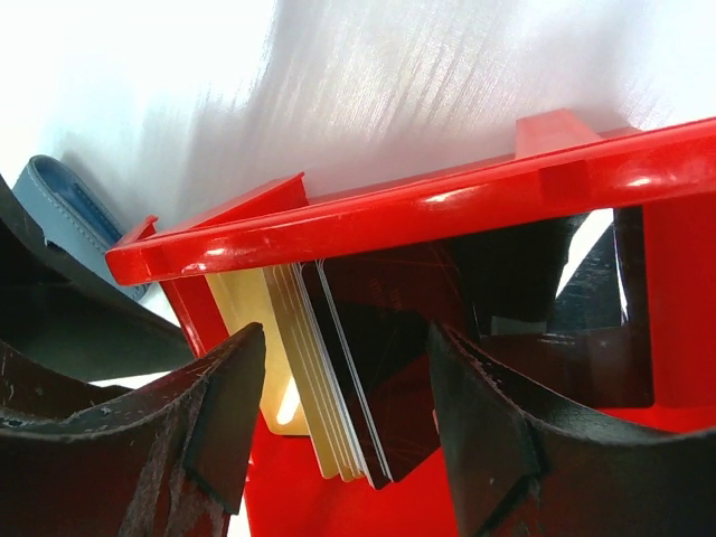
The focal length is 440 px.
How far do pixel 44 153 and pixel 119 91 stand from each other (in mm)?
60

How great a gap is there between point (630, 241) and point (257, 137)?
13.2cm

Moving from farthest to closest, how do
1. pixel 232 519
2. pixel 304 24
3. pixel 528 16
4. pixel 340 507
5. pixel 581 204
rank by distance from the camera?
pixel 340 507
pixel 304 24
pixel 528 16
pixel 232 519
pixel 581 204

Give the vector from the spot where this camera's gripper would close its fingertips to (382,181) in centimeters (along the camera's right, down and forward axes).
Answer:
(1.3, -5.3, 1.1)

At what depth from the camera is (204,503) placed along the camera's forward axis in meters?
0.084

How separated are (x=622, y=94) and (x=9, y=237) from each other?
0.185 metres

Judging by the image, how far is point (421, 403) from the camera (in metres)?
0.150

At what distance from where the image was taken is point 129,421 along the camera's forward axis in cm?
7.0

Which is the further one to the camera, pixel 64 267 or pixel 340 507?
pixel 340 507

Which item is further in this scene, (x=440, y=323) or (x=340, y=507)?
(x=340, y=507)

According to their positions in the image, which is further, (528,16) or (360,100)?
(360,100)

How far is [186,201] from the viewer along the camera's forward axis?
0.628 feet

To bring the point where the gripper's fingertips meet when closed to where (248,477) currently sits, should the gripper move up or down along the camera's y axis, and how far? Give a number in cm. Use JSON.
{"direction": "down", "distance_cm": 6.2}

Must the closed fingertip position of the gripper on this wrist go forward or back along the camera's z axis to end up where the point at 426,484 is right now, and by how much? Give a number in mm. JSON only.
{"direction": "forward", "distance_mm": 22}

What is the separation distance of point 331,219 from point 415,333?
2.69 inches

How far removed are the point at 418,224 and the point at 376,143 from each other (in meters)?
0.080

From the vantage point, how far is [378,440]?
0.149 meters

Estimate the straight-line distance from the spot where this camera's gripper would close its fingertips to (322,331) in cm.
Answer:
1.3

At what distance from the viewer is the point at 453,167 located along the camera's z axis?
15.0cm

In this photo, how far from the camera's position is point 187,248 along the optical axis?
10.4 centimetres

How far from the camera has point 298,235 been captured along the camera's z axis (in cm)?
9.3

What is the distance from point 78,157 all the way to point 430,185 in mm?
188

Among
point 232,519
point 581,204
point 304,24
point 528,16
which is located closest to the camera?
point 581,204

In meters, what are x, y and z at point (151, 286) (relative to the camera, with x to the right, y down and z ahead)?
(-0.102, 0.007, 0.216)

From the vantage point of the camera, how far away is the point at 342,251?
0.299ft

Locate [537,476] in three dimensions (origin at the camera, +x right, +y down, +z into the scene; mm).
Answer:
(25, 29, 61)

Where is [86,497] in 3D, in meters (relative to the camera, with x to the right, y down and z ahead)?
(-0.032, 0.027, 0.052)
